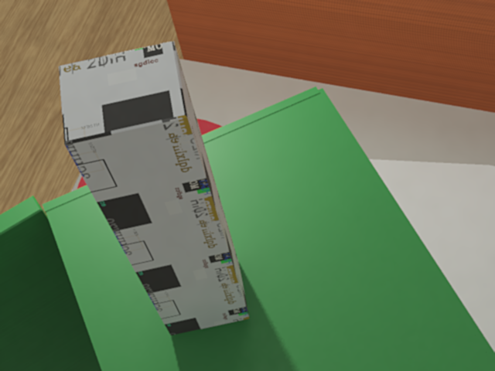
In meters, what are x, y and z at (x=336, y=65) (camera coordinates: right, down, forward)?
(0.121, -0.163, 1.092)

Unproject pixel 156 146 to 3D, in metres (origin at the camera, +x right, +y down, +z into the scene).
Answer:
(-0.035, -0.015, 0.306)

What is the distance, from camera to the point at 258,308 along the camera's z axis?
46.4 cm

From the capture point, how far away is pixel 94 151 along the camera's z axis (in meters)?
0.302

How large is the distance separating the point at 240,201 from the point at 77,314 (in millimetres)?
207

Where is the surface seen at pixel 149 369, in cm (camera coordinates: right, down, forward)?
(-5.5, 10.3, 45.3)

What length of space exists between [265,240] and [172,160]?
18.0 cm

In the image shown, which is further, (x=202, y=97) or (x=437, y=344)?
(x=202, y=97)

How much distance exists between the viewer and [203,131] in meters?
0.906

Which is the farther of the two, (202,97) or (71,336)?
(202,97)

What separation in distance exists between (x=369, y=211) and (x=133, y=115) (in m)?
0.227

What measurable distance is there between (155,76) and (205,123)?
23.67 inches

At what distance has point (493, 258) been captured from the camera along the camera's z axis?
80.3cm

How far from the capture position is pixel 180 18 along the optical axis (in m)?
1.110

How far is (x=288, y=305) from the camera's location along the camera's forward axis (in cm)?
46.3

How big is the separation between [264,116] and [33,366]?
0.963 ft

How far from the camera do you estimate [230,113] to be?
93.7cm

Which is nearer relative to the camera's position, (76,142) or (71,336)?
(76,142)

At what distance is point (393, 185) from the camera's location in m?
0.860

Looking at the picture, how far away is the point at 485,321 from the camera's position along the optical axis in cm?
77.0

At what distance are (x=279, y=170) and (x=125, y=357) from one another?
0.492ft

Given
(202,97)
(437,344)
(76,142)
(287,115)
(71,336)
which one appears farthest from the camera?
(202,97)

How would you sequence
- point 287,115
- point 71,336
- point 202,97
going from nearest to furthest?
point 287,115 < point 71,336 < point 202,97
